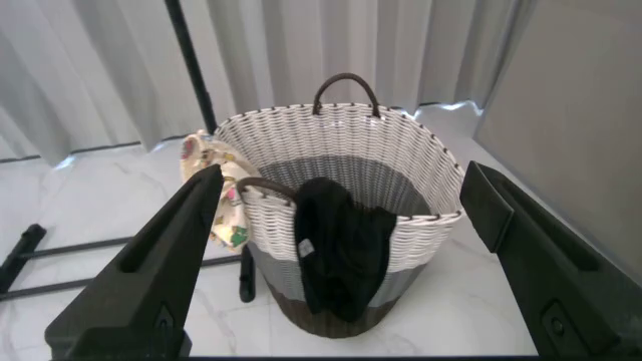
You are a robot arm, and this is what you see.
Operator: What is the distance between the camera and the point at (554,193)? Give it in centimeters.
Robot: 106.5
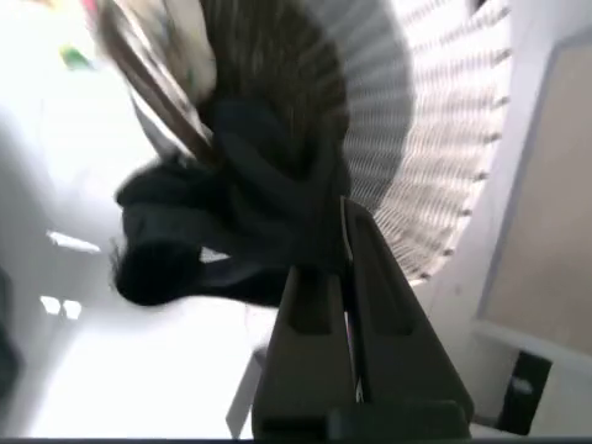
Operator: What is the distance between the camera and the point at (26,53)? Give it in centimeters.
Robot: 63.3
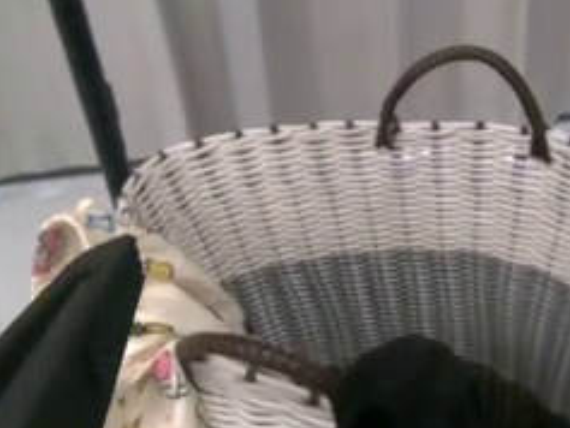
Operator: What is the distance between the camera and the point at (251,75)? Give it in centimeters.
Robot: 137.4
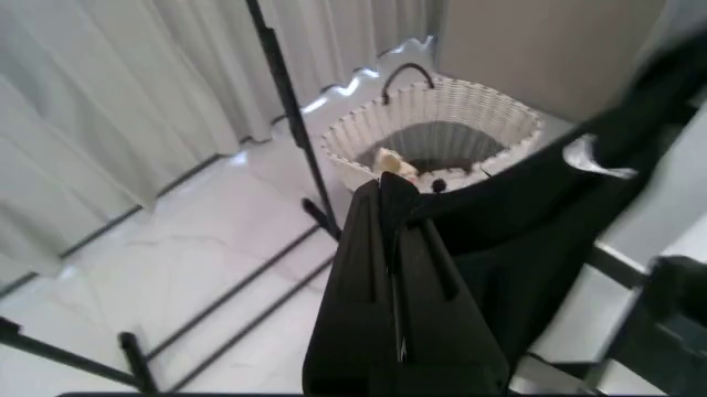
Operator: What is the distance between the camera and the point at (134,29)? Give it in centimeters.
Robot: 112.7
